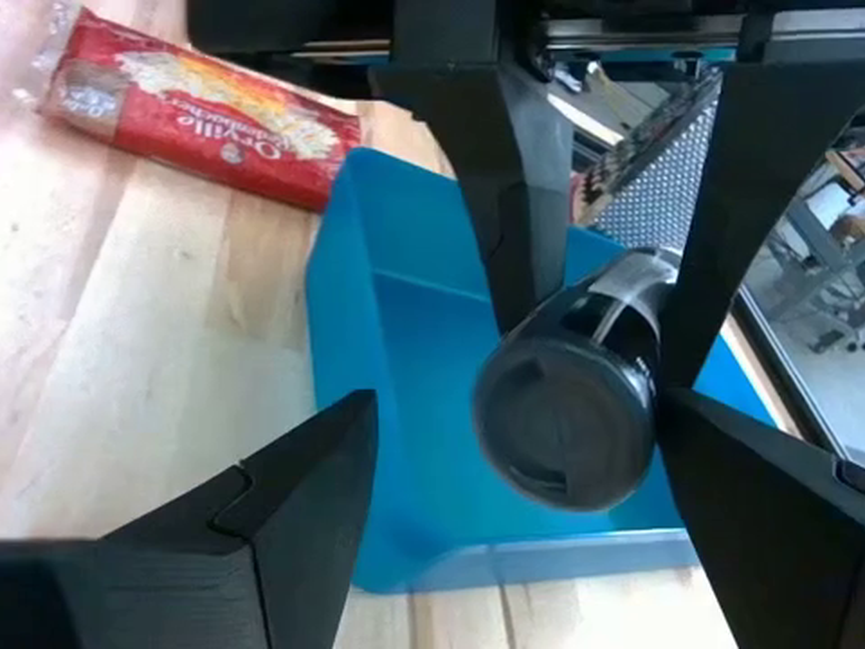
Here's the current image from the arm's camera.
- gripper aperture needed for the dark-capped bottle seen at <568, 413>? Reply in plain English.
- Somewhere near 0.030 m.
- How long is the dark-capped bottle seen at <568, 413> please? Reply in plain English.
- 0.044 m, roughly.
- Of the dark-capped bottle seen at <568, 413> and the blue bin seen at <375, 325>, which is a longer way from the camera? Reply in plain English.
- The blue bin sits farther back.
